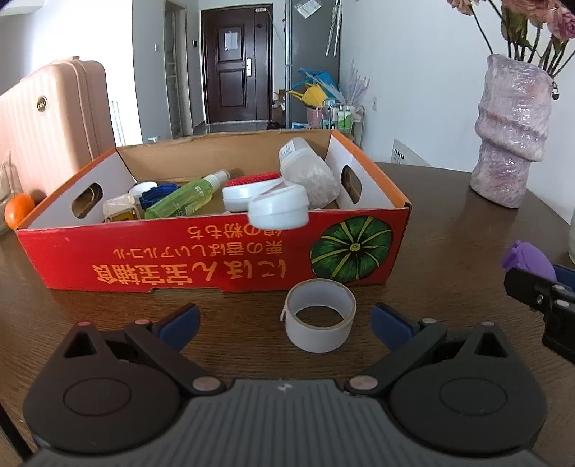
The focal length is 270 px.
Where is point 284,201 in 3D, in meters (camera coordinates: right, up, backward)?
(-0.001, 0.015, -0.104)

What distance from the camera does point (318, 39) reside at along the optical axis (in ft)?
7.122

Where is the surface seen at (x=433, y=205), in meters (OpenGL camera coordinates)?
(0.199, 0.046, -0.324)

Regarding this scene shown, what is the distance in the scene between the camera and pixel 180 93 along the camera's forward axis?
320.2 centimetres

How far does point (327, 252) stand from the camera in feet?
0.588

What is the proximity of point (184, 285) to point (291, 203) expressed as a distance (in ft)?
0.410

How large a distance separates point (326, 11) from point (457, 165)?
2.376 meters

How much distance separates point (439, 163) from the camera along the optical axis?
870mm

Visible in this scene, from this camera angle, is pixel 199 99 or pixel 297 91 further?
pixel 199 99

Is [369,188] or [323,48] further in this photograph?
[323,48]

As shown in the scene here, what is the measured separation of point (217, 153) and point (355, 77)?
6.592 feet

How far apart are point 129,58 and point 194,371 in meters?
2.844

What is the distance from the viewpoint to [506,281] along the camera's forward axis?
0.126 metres

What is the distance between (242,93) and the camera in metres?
4.000

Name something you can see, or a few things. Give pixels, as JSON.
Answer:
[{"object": "pink suitcase", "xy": [54, 121]}, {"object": "orange", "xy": [18, 214]}]

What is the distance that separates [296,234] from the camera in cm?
16.8

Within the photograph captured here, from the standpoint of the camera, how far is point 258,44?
11.485ft

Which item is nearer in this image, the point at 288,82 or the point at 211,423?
the point at 211,423
